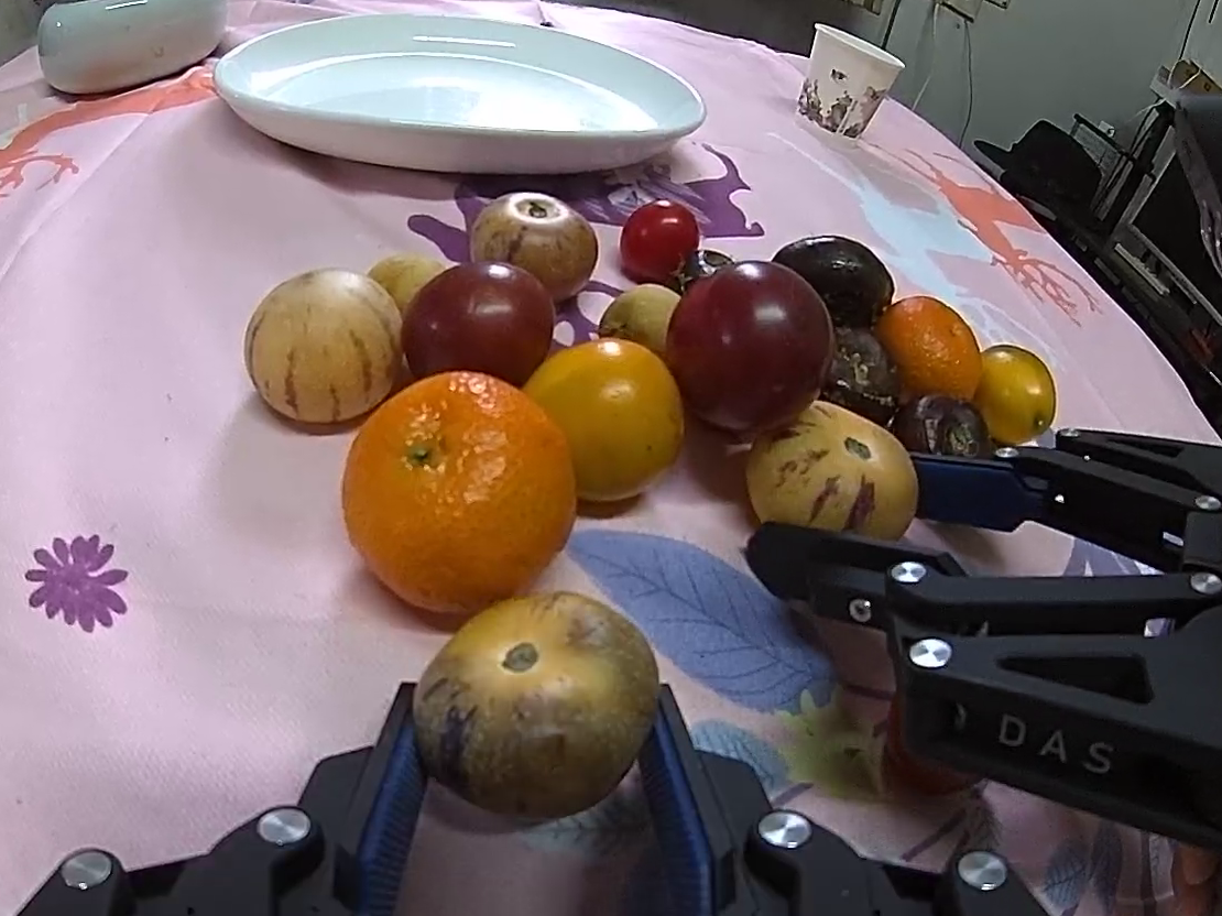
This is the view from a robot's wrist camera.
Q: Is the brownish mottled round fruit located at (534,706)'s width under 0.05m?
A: yep
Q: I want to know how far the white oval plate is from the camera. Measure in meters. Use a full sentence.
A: The distance between the camera and the white oval plate comes out to 0.317m.
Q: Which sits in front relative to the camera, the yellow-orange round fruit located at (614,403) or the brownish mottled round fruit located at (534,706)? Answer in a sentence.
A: Of the yellow-orange round fruit located at (614,403) and the brownish mottled round fruit located at (534,706), the one in front from the camera's view is the brownish mottled round fruit.
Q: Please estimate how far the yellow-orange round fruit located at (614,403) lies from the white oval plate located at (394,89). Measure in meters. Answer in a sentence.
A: The distance separating the yellow-orange round fruit located at (614,403) and the white oval plate located at (394,89) is roughly 0.292m.
